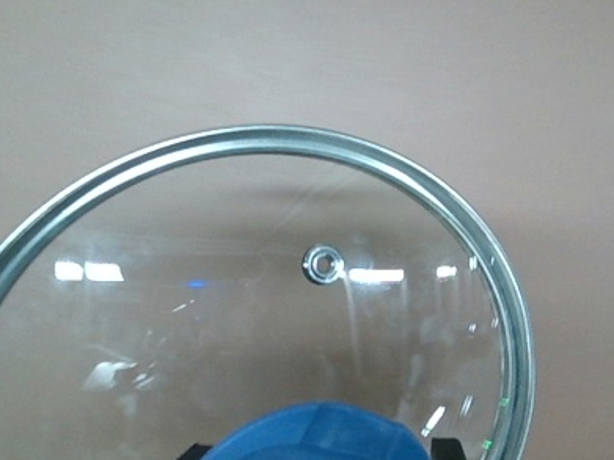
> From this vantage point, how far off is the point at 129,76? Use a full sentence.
The image puts the point at 129,76 at a depth of 325mm.
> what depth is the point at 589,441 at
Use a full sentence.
By my estimate, the point at 589,441 is 343mm from the camera.
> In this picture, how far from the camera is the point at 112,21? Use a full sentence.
From the lens, the point at 112,21 is about 322mm away.
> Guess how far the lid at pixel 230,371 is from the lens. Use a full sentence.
From the viewpoint of this photo, the lid at pixel 230,371 is 315mm away.
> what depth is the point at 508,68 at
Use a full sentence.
The point at 508,68 is at a depth of 322mm.
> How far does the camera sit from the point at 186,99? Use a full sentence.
The distance from the camera to the point at 186,99 is 326mm.
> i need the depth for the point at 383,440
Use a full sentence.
The z-distance from the camera to the point at 383,440 is 138mm.
